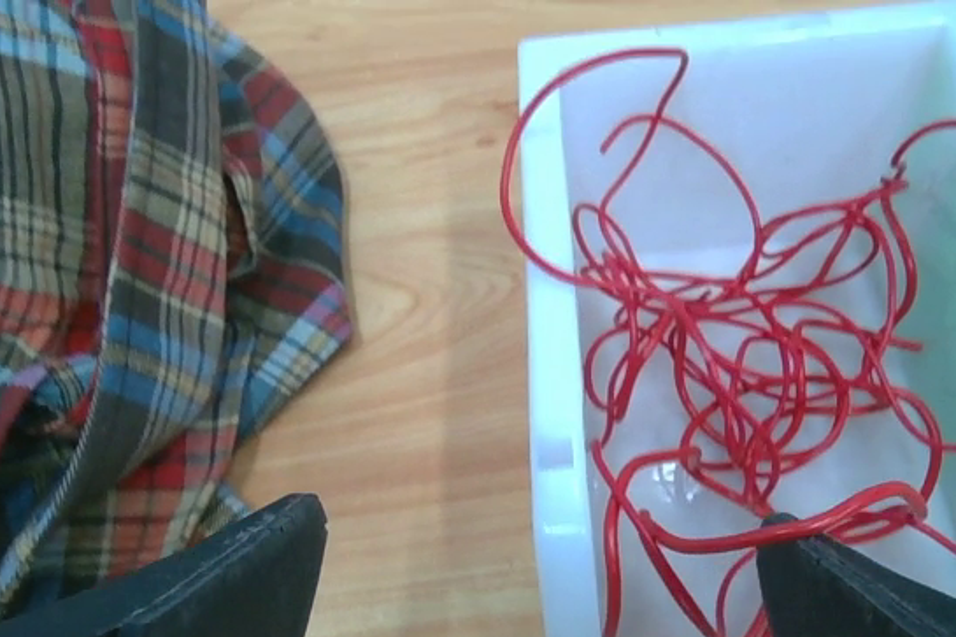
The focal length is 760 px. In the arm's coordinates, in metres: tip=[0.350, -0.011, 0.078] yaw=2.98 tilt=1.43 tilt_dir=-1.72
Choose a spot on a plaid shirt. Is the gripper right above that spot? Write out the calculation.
Plaid shirt: at (48, 351)
Spot straight below the gripper: (541, 523)
Error right in the image ≈ -0.135 m
Error up in the image ≈ 0.058 m
Image right, in the arm's axes = (cos(yaw), sin(yaw)) = (cos(2.98), sin(2.98)) = (-0.987, 0.161)
Image up, in the arm's axes = (-sin(yaw), cos(yaw)) = (-0.161, -0.987)
Move = error right × image right + error up × image up = -0.135 × (-0.987, 0.161) + 0.058 × (-0.161, -0.987) = (0.124, -0.079) m
Target = tip + move = (0.350, -0.011) + (0.124, -0.079) = (0.474, -0.090) m
Distance to move = √(0.124² + (-0.079)²) = 0.147 m
Lined up (within 0.02 m)? 0.147 ≥ 0.02, so no
